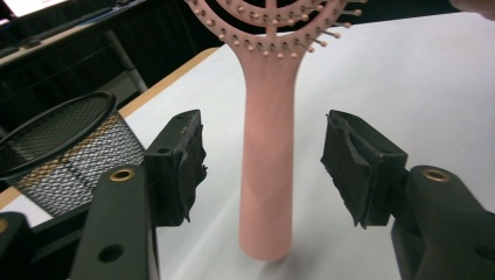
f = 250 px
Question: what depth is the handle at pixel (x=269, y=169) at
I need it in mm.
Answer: About 121 mm.

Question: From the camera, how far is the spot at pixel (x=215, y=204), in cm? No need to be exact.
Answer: About 21 cm.

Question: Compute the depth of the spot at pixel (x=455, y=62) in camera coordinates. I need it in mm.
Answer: About 262 mm.

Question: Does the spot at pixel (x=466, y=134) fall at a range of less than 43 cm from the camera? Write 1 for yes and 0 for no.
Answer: 1

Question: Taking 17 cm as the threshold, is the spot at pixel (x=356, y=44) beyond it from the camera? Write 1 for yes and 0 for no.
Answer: 1

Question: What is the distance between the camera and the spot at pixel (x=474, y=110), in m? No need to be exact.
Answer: About 0.21 m.

